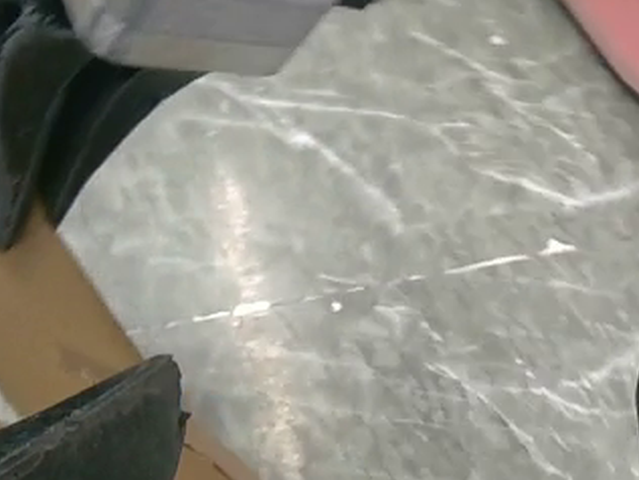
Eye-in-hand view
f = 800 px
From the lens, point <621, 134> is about 585 mm away.
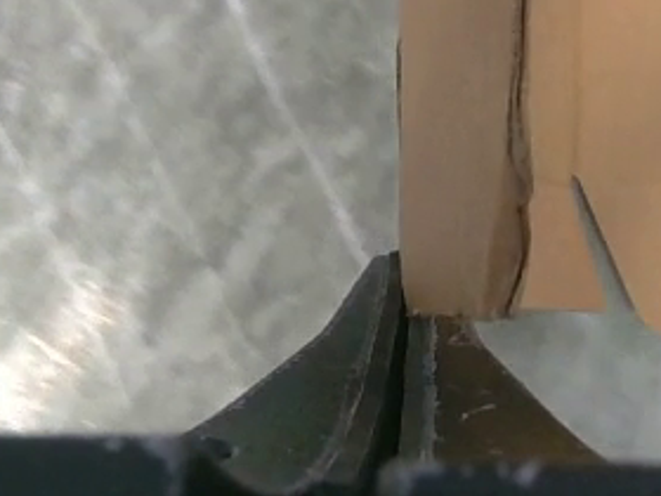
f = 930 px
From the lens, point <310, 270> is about 271 mm away.
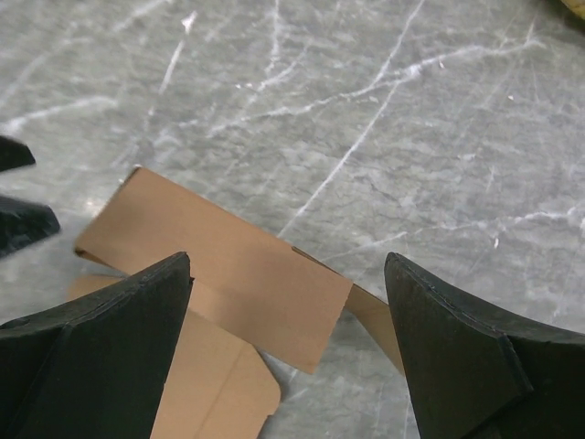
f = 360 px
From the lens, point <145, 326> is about 106 mm away.
